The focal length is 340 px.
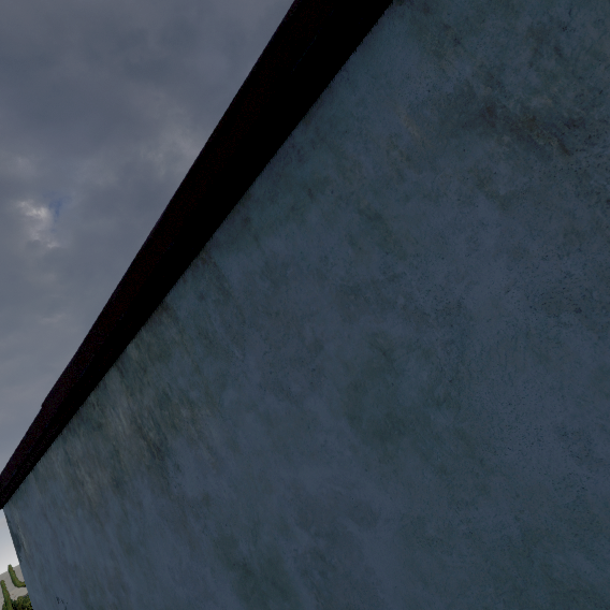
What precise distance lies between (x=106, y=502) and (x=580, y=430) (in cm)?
315

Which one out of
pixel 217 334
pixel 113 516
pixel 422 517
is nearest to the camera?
pixel 422 517

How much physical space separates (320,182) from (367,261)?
1.17 feet

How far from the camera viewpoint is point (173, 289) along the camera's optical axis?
1896 millimetres

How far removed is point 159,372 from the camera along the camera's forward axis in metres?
2.08

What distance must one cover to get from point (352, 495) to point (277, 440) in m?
0.40

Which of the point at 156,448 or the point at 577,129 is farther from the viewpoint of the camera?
the point at 156,448

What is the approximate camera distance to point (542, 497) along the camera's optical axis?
103 cm

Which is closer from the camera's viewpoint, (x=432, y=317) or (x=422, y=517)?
(x=432, y=317)

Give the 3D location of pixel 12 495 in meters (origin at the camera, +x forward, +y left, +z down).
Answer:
(4.30, 3.61, 2.34)

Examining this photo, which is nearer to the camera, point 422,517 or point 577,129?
point 577,129

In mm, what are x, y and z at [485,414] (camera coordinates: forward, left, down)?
(1084, -557, 332)

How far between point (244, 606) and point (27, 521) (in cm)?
371

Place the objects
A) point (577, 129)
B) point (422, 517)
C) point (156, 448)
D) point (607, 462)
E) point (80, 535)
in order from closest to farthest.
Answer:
point (577, 129) < point (607, 462) < point (422, 517) < point (156, 448) < point (80, 535)

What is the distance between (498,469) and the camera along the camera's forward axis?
3.57 feet

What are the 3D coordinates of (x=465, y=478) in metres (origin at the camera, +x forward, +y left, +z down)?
(1.15, -0.52, 0.56)

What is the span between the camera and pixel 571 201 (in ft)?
2.91

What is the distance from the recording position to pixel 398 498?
51.0 inches

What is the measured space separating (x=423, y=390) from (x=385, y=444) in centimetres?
27

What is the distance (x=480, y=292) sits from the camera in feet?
3.41

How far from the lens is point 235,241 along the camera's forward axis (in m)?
1.58

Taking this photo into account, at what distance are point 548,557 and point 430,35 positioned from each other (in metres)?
1.59

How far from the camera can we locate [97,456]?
108 inches
